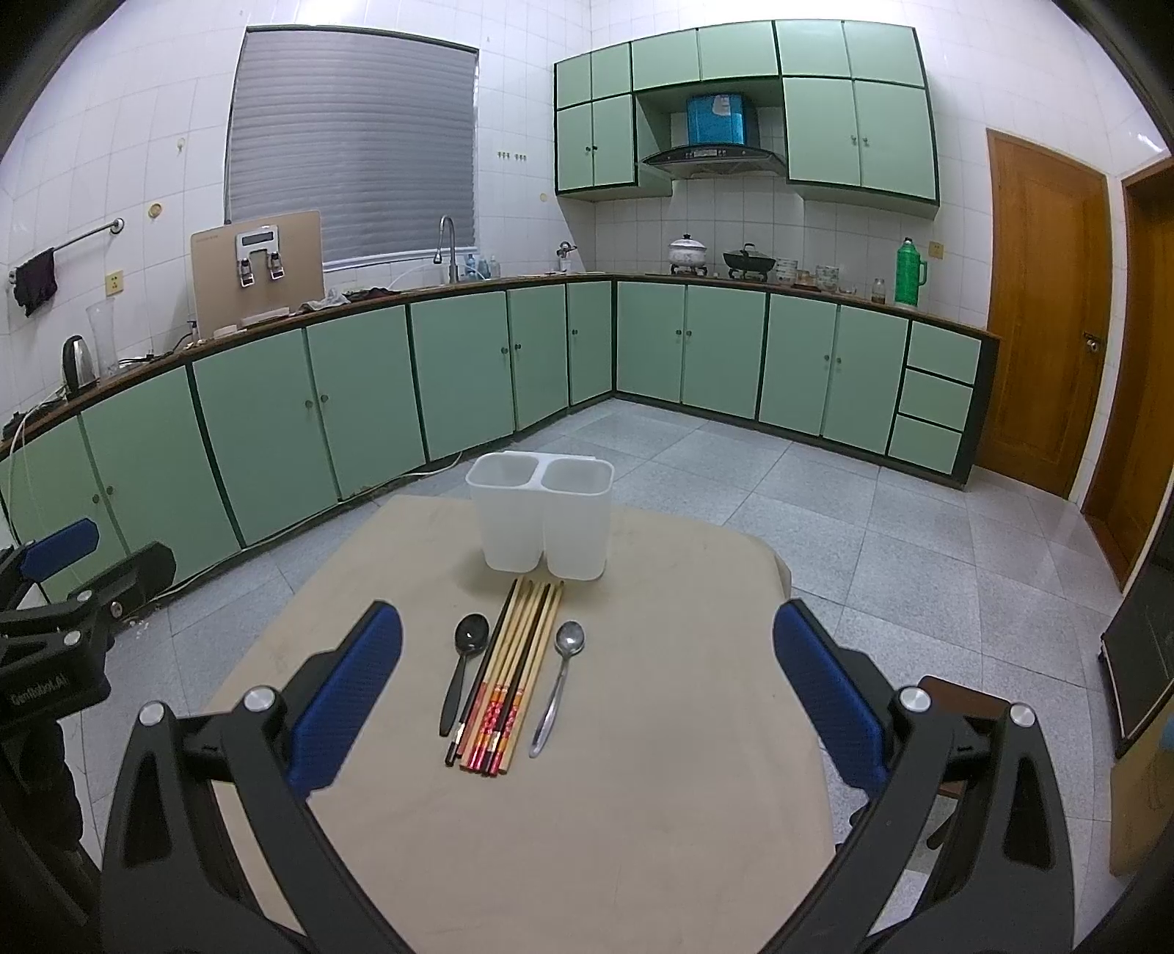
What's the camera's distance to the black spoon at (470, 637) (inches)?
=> Depth: 16.2 inches.
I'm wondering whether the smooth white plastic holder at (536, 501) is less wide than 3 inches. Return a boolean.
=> false
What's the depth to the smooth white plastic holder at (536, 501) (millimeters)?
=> Roughly 454 millimeters from the viewpoint.
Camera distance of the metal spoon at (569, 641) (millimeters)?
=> It's roughly 416 millimeters from the lens.
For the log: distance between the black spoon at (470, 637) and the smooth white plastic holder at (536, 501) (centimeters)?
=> Looks like 15.2 centimeters.
